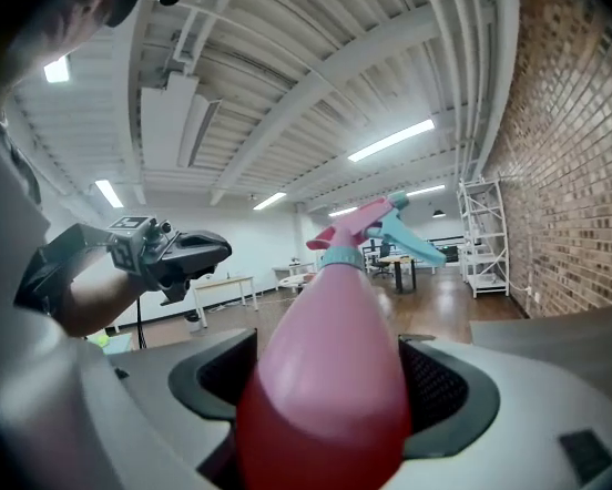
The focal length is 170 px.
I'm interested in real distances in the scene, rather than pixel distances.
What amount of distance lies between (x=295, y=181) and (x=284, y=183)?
13.57 inches

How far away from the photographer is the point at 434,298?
7.915 feet

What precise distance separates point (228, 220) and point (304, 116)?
3.329 m

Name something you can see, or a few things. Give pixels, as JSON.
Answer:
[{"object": "bottle", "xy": [328, 359]}]

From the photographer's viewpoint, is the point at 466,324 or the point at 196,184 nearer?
the point at 466,324

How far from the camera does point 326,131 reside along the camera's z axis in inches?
92.15

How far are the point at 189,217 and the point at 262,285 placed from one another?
2716mm

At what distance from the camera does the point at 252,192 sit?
4542mm

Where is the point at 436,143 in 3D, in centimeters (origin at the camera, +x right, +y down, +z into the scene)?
(258.4, -210.9, 249.1)

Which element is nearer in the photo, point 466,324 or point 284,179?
point 466,324

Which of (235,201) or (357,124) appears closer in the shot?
(357,124)

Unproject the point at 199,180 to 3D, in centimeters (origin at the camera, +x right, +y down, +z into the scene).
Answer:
(-236.8, -141.1, 328.4)

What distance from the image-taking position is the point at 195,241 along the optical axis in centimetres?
26.0

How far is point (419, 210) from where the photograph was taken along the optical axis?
4.868 meters

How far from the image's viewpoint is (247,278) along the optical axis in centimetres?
343.9

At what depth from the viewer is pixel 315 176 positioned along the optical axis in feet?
11.871

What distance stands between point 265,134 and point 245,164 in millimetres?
773

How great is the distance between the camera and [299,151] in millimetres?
2868
